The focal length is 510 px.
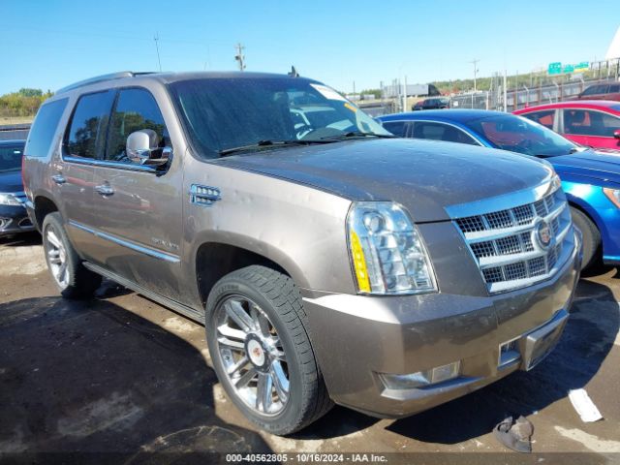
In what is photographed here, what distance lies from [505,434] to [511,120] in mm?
4308

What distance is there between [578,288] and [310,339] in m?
3.39

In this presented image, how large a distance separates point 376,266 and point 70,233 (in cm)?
338

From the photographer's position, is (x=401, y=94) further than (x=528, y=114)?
Yes

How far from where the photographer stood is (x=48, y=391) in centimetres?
338

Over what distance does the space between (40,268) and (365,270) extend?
18.8 feet

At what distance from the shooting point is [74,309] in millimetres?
4887

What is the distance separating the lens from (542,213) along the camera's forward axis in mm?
2549

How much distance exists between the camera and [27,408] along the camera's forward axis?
126 inches

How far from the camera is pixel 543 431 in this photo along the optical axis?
2672mm

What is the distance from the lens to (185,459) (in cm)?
261

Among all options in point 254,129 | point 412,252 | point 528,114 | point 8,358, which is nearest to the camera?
point 412,252

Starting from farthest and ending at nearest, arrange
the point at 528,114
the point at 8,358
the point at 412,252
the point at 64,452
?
the point at 528,114 → the point at 8,358 → the point at 64,452 → the point at 412,252

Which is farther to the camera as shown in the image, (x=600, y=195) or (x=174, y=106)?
(x=600, y=195)

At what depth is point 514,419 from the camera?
275cm

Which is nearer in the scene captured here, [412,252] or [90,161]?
[412,252]

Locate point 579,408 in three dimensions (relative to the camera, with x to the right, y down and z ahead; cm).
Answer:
(150, 98, 285)

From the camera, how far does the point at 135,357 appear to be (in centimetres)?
378

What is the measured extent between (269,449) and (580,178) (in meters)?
3.69

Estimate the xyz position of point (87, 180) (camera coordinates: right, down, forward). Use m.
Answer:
(-1.69, -0.39, 3.90)

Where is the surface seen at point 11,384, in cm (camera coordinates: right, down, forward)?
(-205, 104, 351)

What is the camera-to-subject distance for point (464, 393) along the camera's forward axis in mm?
2236

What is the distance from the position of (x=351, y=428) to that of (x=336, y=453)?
0.76 ft
